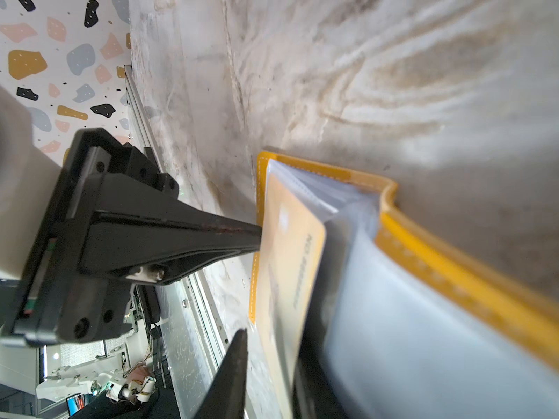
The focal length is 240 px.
> how far away is pixel (259,308) from the camera in this shot
Tell me briefly.
I'd say 12.2 centimeters.
> From the camera, how far is pixel (199,18)? Tell me briefly.
The camera is 16.1 centimeters from pixel (199,18).
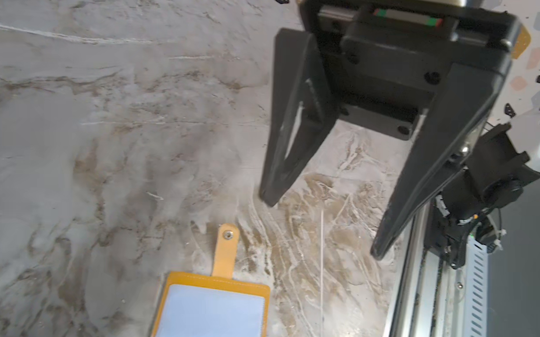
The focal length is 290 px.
> how far away is pixel (215,25) from the camera in this shot
Tell me briefly.
I'd say 56.6 centimeters.
> From the camera, how far is pixel (142,136)? Tell me briefly.
The camera is 40.1 centimeters from pixel (142,136).
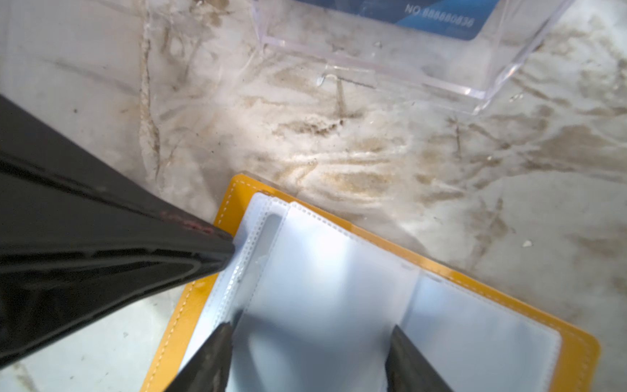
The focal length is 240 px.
> how far away is pixel (561,272) from the camera in this shot
Tell me briefly.
I'd say 10.1 centimeters.
> From the camera, how far is pixel (346,141)? Tell me briefly.
The camera is 11.1 centimeters from pixel (346,141).
